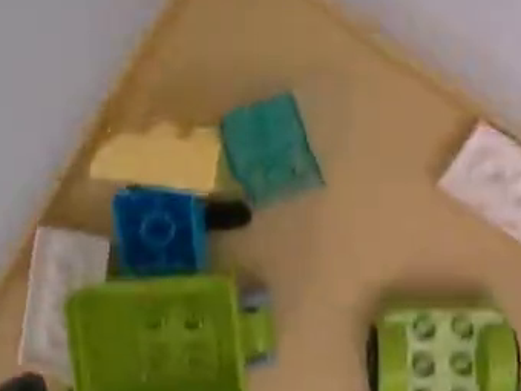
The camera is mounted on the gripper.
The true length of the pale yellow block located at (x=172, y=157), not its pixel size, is 4.7 centimetres.
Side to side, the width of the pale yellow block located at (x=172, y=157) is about 2.4 centimetres.
